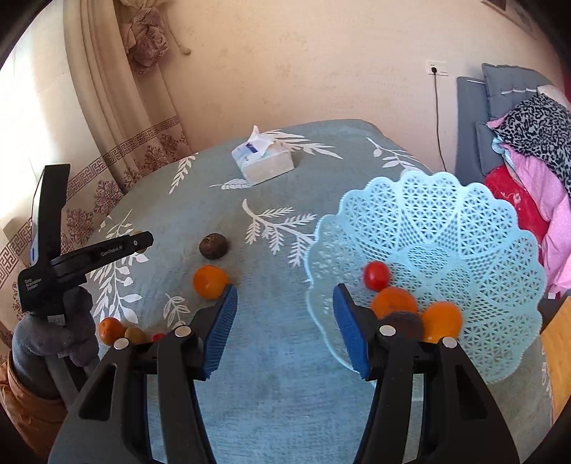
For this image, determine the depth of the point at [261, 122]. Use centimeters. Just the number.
105.8

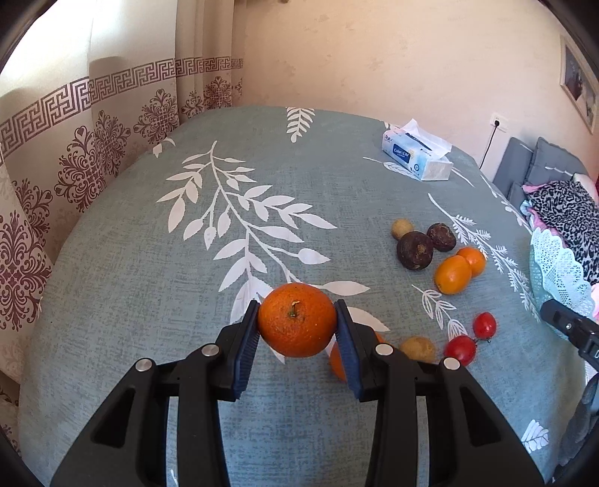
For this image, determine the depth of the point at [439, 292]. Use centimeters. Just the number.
19.9

